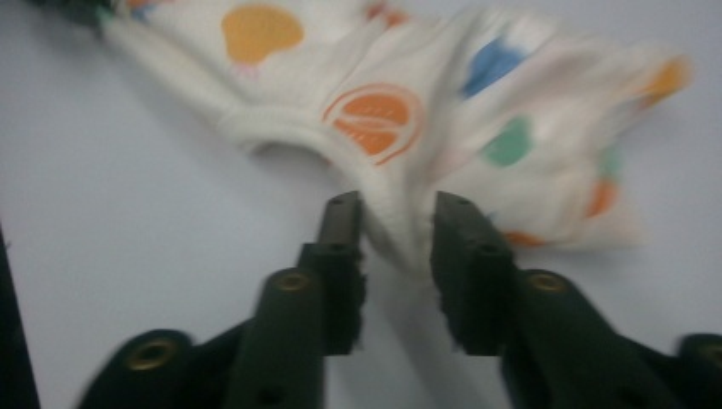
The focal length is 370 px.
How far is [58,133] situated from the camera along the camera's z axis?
0.173 m

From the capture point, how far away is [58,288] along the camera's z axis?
141mm

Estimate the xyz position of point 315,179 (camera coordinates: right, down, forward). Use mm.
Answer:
(-18, -10, 153)

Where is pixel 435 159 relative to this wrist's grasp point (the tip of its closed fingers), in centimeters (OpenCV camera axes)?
(1.4, -2.0, 0.1)

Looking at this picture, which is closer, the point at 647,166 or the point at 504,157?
the point at 504,157

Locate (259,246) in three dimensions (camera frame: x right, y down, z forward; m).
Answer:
(-0.039, 0.016, 0.142)

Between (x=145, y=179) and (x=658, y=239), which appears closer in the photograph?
(x=658, y=239)

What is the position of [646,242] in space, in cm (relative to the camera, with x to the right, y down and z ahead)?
(10.4, 1.4, 13.3)

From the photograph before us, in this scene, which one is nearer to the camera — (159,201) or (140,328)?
(140,328)

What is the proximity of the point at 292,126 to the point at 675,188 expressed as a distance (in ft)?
0.479

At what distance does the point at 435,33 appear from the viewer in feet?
0.437

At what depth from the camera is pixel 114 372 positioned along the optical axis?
0.179 ft

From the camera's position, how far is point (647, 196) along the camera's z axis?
0.141 m

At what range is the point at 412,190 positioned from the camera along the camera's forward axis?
0.106 metres

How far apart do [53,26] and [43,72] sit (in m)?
0.034

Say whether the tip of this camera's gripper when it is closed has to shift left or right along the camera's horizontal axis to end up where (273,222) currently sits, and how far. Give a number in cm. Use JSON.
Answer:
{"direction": "left", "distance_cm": 4.3}

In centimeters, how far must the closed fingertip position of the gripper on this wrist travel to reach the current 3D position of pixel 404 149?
2.4

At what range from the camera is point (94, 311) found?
0.446 feet

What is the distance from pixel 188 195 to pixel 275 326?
0.112 metres

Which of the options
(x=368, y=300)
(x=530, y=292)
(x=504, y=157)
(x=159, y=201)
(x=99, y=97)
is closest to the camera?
(x=530, y=292)

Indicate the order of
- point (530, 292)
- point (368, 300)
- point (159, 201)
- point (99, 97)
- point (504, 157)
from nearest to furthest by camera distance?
point (530, 292) < point (504, 157) < point (368, 300) < point (159, 201) < point (99, 97)

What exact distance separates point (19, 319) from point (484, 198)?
0.561 feet

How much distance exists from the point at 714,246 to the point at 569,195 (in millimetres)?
81

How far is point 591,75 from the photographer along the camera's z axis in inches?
4.64

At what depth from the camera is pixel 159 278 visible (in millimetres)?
140

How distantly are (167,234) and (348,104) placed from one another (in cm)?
9.1

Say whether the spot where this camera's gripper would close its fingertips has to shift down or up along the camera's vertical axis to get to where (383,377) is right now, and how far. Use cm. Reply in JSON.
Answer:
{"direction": "down", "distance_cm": 5.0}
